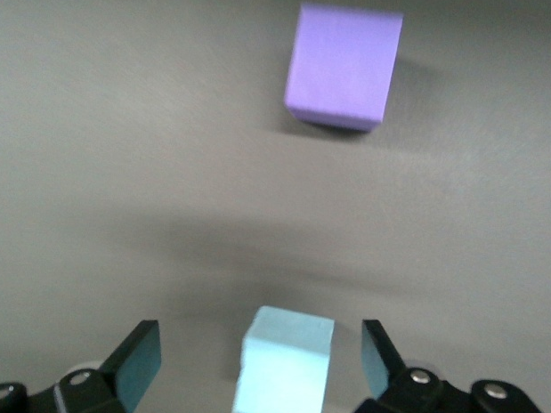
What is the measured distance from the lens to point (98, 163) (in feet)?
1.00

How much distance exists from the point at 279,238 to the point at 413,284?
113 mm

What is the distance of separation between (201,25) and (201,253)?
0.19 m

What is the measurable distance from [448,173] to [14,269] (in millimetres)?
399

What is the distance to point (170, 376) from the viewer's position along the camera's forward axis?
31.4 cm

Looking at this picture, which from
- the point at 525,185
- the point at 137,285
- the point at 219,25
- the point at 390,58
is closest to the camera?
the point at 390,58

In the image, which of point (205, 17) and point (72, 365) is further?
point (72, 365)

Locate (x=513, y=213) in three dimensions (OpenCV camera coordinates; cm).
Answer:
(17.8, 0.5, 25.6)

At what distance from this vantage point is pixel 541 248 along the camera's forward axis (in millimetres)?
255

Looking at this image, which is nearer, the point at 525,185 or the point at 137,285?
the point at 525,185

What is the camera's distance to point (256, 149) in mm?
282

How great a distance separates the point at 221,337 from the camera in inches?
11.91

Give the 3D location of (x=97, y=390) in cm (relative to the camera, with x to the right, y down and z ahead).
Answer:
(-5.2, 5.4, 9.9)

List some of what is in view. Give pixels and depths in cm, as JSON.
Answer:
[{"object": "purple block", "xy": [344, 66], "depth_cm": 21.5}, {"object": "blue block", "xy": [285, 366], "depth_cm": 21.6}]

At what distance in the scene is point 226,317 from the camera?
0.983ft

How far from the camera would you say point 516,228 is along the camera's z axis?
256mm

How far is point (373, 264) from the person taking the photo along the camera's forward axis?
276 millimetres

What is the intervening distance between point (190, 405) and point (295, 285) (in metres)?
0.15
